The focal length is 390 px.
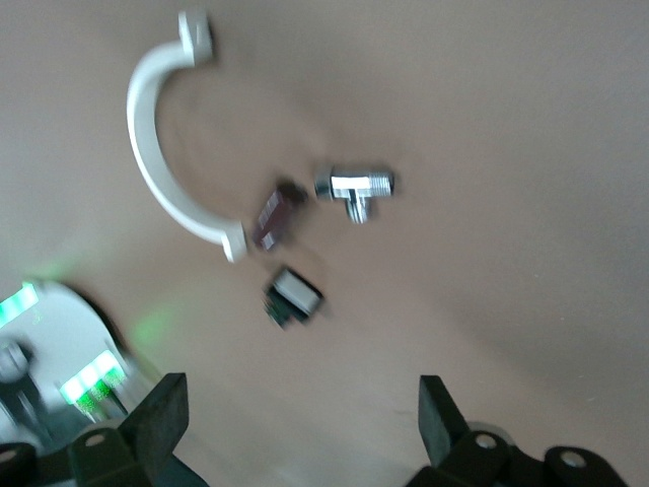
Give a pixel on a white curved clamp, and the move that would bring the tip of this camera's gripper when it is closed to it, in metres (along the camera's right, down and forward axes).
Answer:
[151, 151], offset (-0.152, -0.151, 0.197)

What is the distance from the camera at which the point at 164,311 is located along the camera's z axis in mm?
500

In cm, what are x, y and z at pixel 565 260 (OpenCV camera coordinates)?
(16.8, 0.9, 27.5)

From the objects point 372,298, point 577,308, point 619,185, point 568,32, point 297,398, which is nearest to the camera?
point 568,32

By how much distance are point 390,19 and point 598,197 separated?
17.3cm

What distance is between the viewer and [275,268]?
388 millimetres

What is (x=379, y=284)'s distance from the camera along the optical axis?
1.142 ft

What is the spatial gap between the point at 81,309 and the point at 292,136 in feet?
1.406

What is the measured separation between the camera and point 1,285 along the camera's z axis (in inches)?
25.44

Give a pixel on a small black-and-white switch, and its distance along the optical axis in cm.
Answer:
[293,296], 36.1 cm

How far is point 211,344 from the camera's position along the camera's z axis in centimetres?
49.6

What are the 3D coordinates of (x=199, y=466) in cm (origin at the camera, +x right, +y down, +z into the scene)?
(-23.2, 39.5, 70.5)

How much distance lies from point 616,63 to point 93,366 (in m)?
0.648

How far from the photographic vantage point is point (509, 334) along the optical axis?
1.057ft

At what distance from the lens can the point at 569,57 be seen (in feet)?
0.720

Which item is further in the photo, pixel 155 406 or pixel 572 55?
pixel 572 55

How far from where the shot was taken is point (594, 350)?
0.300 m

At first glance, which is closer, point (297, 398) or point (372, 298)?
point (372, 298)

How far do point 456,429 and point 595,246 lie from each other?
21.4 cm
